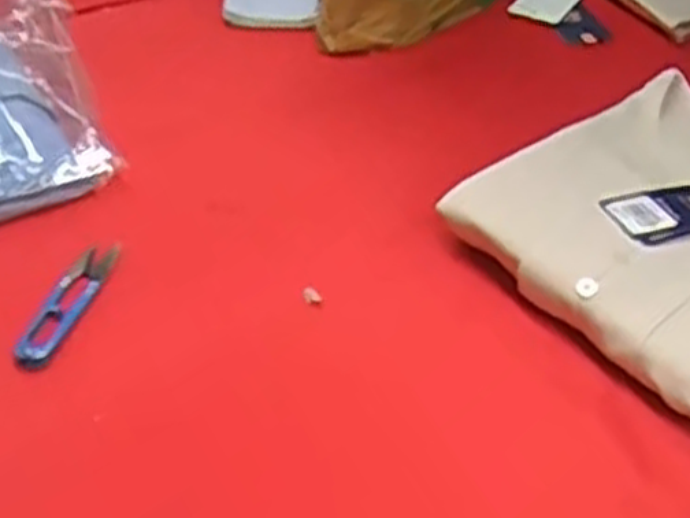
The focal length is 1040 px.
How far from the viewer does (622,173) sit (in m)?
0.662

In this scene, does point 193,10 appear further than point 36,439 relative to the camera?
Yes

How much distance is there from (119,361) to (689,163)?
386mm

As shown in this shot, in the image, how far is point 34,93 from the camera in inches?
27.62

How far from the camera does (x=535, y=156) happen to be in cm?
67.3

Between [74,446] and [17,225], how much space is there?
7.13 inches

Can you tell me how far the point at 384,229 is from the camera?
0.659 m

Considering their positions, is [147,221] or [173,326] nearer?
[173,326]

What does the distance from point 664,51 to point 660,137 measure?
178mm

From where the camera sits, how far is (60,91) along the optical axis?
27.91 inches

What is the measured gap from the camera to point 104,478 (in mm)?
537

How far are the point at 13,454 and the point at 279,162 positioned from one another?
26.5 centimetres

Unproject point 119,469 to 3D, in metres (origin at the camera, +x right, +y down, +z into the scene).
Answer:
(-0.115, 0.108, 0.539)

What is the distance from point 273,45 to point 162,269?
11.02 inches

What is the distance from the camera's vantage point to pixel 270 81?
0.791m

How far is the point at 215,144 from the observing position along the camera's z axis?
719 millimetres

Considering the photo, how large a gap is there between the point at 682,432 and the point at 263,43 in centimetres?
47.1

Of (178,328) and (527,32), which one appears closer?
(178,328)

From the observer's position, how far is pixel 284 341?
584mm

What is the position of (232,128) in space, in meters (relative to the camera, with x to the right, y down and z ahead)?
(-0.079, -0.092, 0.734)

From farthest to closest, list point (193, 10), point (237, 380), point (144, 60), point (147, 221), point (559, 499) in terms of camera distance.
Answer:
1. point (193, 10)
2. point (144, 60)
3. point (147, 221)
4. point (237, 380)
5. point (559, 499)

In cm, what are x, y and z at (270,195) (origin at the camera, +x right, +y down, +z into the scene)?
(-4.8, -4.1, 67.9)

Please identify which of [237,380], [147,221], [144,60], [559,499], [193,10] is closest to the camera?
[559,499]
